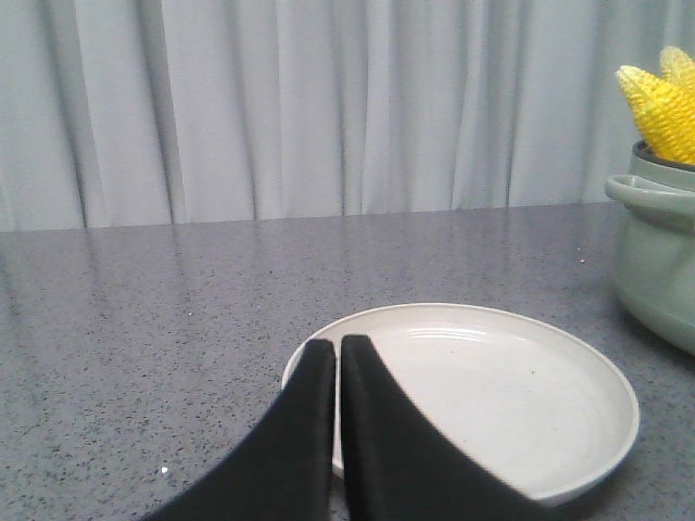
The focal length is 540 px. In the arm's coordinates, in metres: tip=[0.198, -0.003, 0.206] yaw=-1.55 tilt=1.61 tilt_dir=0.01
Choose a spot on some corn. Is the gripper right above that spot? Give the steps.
Corn: at (662, 105)
Where the gripper would land: below the picture
Error right in the picture ≈ 0.232 m
Error up in the picture ≈ 0.268 m
Picture right, in the arm's axes = (cos(yaw), sin(yaw)) = (cos(-1.55), sin(-1.55)) = (0.021, -1.000)
Picture up, in the arm's axes = (-sin(yaw), cos(yaw)) = (1.000, 0.021)
Move = error right * picture right + error up * picture up = 0.232 * (0.021, -1.000) + 0.268 * (1.000, 0.021) = (0.273, -0.226) m
Goal = tip + move = (0.198, -0.003) + (0.273, -0.226) = (0.471, -0.229) m
Distance to move = sqrt(0.273^2 + (-0.226)^2) = 0.354 m
Lined up (within 0.02 m)? 0.354 >= 0.02, so no
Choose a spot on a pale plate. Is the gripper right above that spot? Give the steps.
Pale plate: at (522, 395)
Where the gripper would land: below the picture
Error right in the picture ≈ 0.115 m
Error up in the picture ≈ 0.173 m
Picture right, in the arm's axes = (cos(yaw), sin(yaw)) = (cos(-1.55), sin(-1.55)) = (0.021, -1.000)
Picture up, in the arm's axes = (-sin(yaw), cos(yaw)) = (1.000, 0.021)
Move = error right * picture right + error up * picture up = 0.115 * (0.021, -1.000) + 0.173 * (1.000, 0.021) = (0.175, -0.111) m
Goal = tip + move = (0.198, -0.003) + (0.175, -0.111) = (0.373, -0.114) m
Distance to move = sqrt(0.175^2 + (-0.111)^2) = 0.207 m
Lined up (within 0.02 m)? 0.207 >= 0.02, so no
